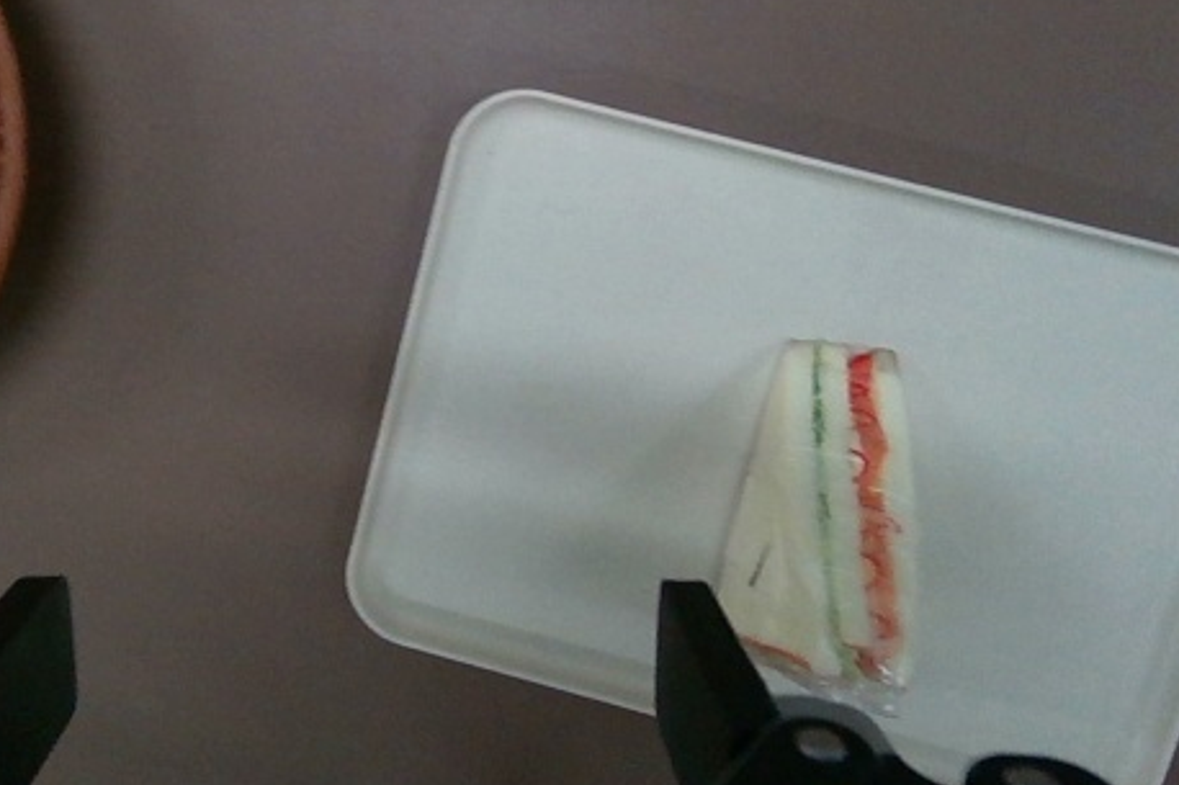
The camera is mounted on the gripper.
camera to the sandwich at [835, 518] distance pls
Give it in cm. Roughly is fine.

45cm from the camera.

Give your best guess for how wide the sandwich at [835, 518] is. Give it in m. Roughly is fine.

0.08m

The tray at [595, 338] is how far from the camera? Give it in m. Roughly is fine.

It's about 0.46m away.

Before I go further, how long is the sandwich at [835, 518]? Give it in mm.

Somewhere around 155mm.

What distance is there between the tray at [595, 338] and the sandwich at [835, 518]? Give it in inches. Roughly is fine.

Best guess: 5in.

